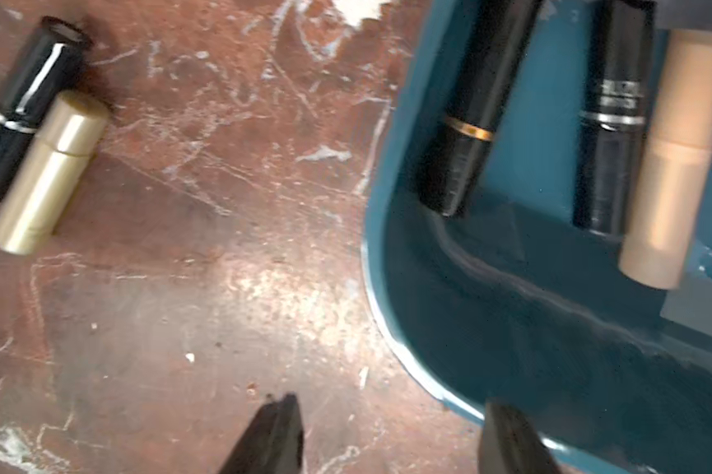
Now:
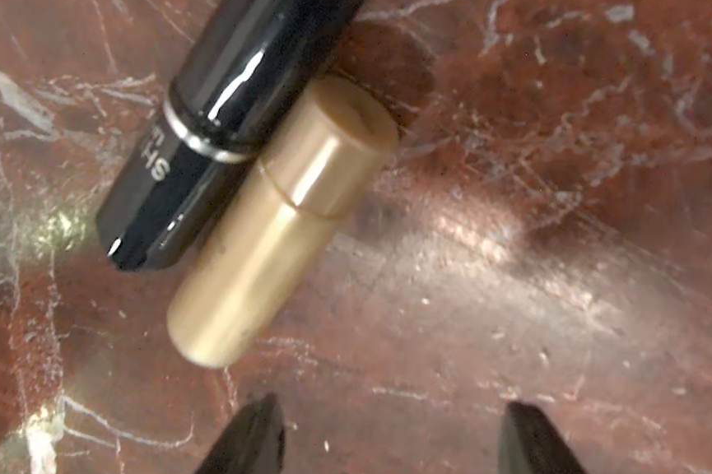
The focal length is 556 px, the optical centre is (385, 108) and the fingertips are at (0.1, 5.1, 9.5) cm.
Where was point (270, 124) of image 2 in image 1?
[43, 112]
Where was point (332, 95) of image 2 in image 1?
[72, 96]
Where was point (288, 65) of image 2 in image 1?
[50, 82]
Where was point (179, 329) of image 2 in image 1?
out of view
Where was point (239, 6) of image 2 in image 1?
[25, 57]
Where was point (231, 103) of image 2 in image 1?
[25, 103]
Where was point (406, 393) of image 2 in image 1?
[136, 276]
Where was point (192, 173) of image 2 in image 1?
[5, 138]
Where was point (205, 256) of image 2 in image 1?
[13, 188]
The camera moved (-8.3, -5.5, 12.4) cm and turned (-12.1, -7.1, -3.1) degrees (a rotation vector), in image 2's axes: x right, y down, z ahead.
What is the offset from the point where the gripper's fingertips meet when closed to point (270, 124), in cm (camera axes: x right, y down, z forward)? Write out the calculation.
Same point in image 1: (43, 112)
Lens distortion: small
Corrected for the turn = (43, 112) rotated by (12.1, 7.1, 3.1) degrees = (128, -20)
Disparity in y = -20 - 124 = -144 px
Pixels from centre = -20 - 108 = -128 px
Depth = (focal length * move down - pixels from centre * move ahead) / disparity = (556 * (-5.5) - (-128) * 12.4) / (-144) = (-3058 - (-1587.2)) / (-144) = -1470.8 / (-144) = 10.2 cm
Right of the camera = (x - centre x) * depth / focal length = (270 - 385) * 10.2 / 556 = -2.1 cm
Down from the camera = (y - centre y) * depth / focal length = (124 - 108) * 10.2 / 556 = 0.3 cm
Offset = (right, down, depth) - fingertips = (-2.1, 0.3, 10.2) - (0.1, 5.1, 9.5) = (-2.2, -4.8, 0.7) cm
Would the fingertips close on that exact spot? no
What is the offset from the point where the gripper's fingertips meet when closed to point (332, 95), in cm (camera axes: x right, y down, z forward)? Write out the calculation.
Same point in image 1: (72, 96)
Lens distortion: small
Corrected for the turn = (72, 96) rotated by (12.1, 7.1, 3.1) degrees = (154, -34)
Disparity in x = 154 - 332 = -178 px
Pixels from centre = 154 - 385 = -231 px
Depth = (focal length * move right - pixels from centre * move ahead) / disparity = (556 * (-8.3) - (-231) * 12.4) / (-178) = (-4614.8 - (-2864.4)) / (-178) = -1750.4 / (-178) = 9.8 cm
Right of the camera = (x - centre x) * depth / focal length = (332 - 385) * 9.8 / 556 = -0.9 cm
Down from the camera = (y - centre y) * depth / focal length = (95 - 108) * 9.8 / 556 = -0.2 cm
Offset = (right, down, depth) - fingertips = (-0.9, -0.2, 9.8) - (0.1, 5.1, 9.5) = (-1.0, -5.3, 0.3) cm
Would the fingertips close on that exact spot? no
